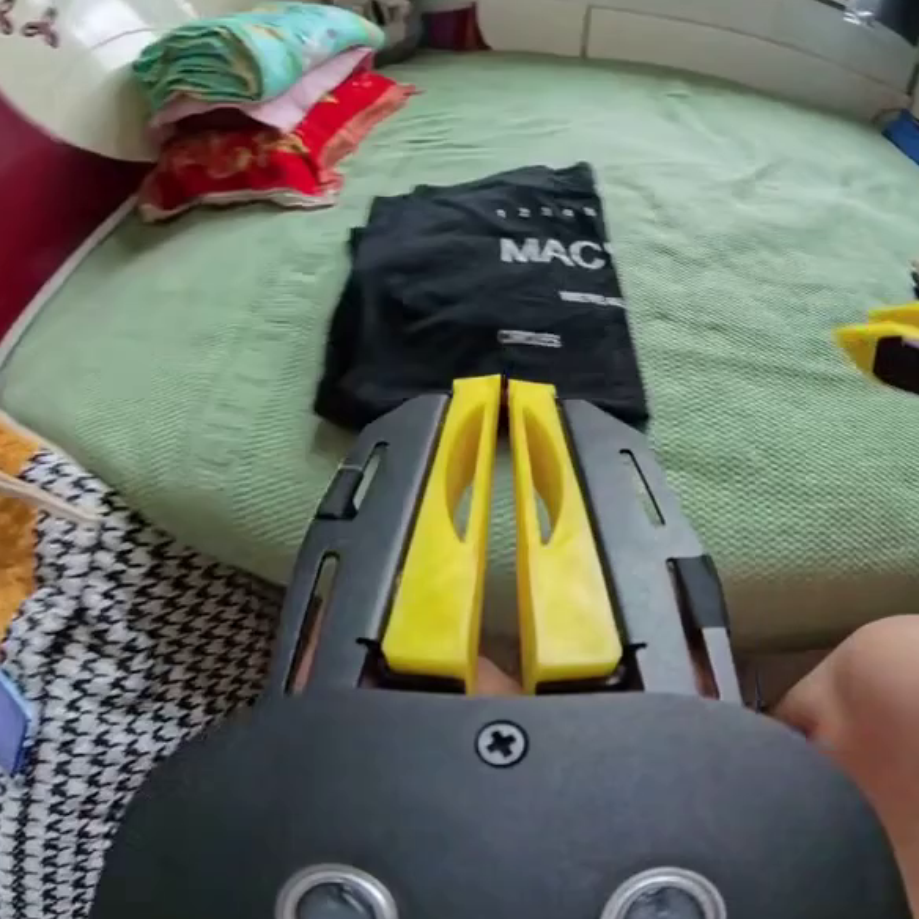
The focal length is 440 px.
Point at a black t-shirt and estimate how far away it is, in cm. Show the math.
Position in the image: (512, 274)
Edge pixels: (342, 297), (621, 294)
Span in the image = √((621 - 342)² + (297 - 294)²) = 279 px
Actual span ≈ 30.8 cm
Distance = focal length × actual span / span in the image = 440 × 30.8 / 279 = 48.6 cm
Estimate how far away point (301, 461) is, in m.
0.40
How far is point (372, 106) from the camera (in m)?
0.87
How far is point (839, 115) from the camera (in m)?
1.20
